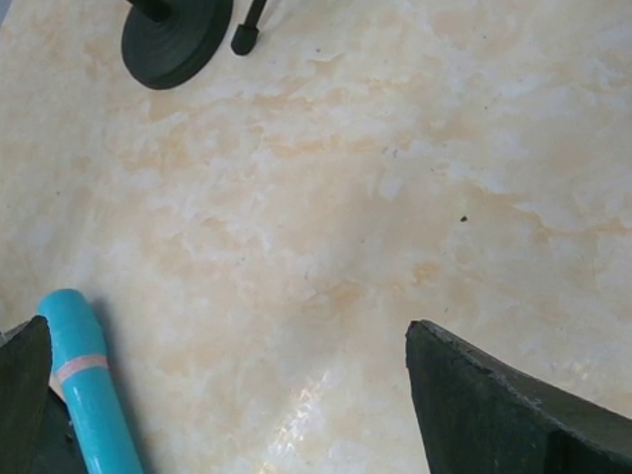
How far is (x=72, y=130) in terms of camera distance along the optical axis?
1.718ft

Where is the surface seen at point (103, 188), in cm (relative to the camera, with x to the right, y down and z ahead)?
(-17.8, -4.0, 48.2)

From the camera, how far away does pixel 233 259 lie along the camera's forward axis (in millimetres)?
395

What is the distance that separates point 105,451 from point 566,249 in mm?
293

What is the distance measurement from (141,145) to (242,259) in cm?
15.0

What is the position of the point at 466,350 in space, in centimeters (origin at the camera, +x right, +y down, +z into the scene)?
(2.9, 2.2, 12.0)

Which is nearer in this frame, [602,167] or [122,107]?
[602,167]

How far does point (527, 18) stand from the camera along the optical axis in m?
0.34

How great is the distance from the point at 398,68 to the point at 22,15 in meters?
0.47

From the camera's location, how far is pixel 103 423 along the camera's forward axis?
14.88 inches

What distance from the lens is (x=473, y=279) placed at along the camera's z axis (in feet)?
1.03

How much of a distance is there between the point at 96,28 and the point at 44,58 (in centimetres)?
7.9

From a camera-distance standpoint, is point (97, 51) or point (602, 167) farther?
point (97, 51)

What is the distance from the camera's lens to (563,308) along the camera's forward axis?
0.29 meters

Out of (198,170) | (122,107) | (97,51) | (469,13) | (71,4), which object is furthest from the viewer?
(71,4)

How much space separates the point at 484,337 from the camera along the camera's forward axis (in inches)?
11.96

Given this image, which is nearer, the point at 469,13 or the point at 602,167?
the point at 602,167

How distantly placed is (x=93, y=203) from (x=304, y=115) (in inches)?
8.10

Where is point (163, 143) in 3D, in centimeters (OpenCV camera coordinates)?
(-11.9, -7.3, 45.7)

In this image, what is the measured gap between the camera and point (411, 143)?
35.0cm

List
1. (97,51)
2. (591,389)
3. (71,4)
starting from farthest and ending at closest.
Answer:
(71,4) → (97,51) → (591,389)

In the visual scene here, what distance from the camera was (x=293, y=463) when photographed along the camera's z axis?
0.34 metres

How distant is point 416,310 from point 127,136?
0.29 metres
